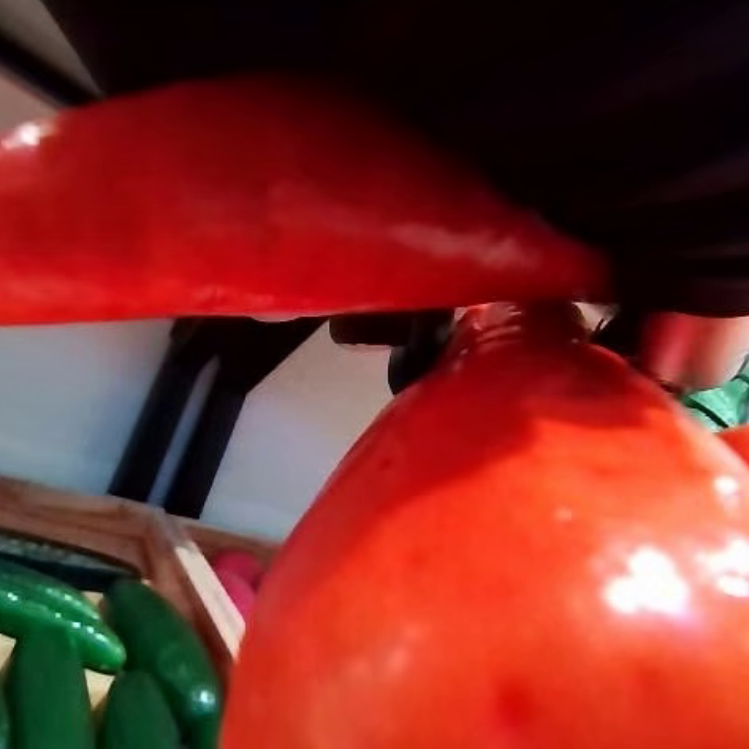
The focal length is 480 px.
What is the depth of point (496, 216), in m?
0.071
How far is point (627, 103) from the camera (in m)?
0.053
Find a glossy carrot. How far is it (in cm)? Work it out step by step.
Position in the image: (257, 195)
Endpoints: (226, 79), (234, 312)
Size in the image = √((234 − 226)² + (312 − 79)²) = 233 px
Actual size ≈ 3.1 cm
Depth = focal length × actual size / size in the image = 480 × 3.1 / 233 = 6.4 cm
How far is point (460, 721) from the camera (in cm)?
5.2
